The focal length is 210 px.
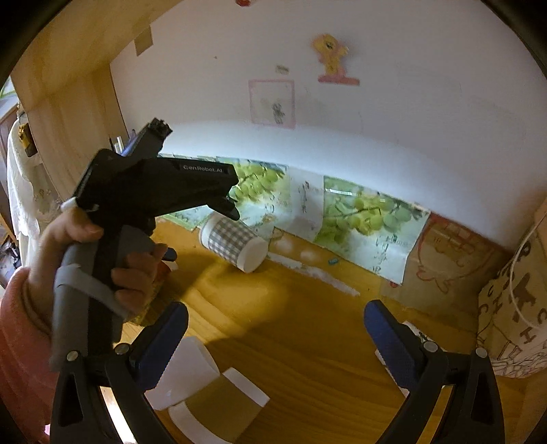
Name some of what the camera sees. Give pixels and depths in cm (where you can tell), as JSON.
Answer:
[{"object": "white cup", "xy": [185, 371], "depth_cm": 16.6}, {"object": "patterned box", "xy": [513, 324]}, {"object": "brown-sleeved cup", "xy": [219, 401], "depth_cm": 14.0}]

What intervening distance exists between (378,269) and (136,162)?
1.037 feet

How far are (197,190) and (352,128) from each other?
0.189 meters

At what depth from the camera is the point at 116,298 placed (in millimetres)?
91

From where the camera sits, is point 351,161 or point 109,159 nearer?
point 109,159

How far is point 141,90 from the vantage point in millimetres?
330

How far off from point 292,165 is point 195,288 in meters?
0.234

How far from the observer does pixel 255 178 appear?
0.362 metres

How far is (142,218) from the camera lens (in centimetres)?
12.8

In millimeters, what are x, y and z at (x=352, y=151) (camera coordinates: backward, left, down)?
(-235, -95, -112)

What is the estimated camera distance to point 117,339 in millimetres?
80

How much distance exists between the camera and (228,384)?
0.157 meters

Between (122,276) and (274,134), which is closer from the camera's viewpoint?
(122,276)

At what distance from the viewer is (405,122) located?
17.3 cm

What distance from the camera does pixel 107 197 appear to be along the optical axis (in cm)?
9.6

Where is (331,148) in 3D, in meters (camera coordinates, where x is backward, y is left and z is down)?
(-0.249, -0.072, -0.119)

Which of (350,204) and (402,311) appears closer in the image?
(402,311)

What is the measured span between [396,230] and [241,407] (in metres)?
0.292
